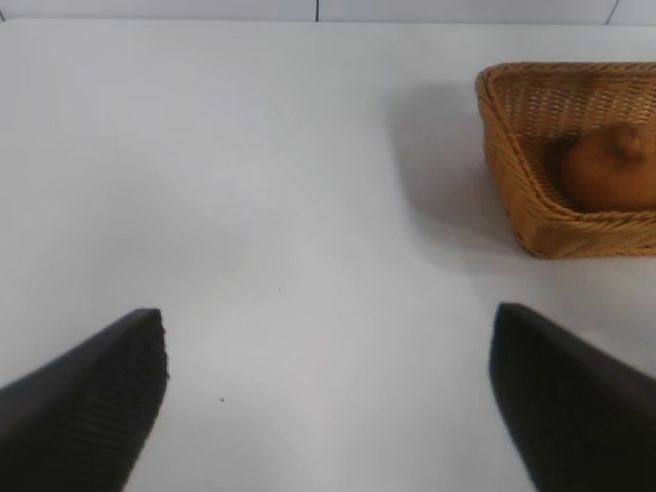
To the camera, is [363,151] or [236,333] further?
[363,151]

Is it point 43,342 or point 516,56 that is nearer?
point 43,342

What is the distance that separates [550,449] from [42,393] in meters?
0.09

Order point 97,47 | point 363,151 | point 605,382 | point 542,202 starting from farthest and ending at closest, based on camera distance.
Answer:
point 97,47 > point 363,151 > point 542,202 > point 605,382

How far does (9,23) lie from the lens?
64.4cm

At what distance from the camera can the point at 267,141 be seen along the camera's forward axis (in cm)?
53.7

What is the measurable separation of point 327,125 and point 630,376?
0.49 meters

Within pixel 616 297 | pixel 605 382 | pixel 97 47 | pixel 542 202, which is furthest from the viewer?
pixel 97 47

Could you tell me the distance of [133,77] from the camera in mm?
591

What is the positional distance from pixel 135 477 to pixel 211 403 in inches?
2.44

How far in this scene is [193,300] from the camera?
1.362ft

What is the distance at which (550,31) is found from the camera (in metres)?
0.70

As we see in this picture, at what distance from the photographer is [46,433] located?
0.247ft

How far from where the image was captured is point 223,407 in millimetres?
363

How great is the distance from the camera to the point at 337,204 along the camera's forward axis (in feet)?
1.60

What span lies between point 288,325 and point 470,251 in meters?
0.17

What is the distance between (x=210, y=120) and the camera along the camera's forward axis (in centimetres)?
55.3

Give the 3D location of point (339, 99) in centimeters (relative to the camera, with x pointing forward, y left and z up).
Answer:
(58.6, -0.6, 14.7)

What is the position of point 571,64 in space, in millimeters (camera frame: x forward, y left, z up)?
(486, -216, 154)

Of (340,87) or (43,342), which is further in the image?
(340,87)

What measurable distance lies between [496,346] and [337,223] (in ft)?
1.17

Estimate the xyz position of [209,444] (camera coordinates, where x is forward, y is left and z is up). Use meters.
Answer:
(0.347, 0.081, -0.138)

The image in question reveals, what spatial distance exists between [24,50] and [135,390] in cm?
64.1
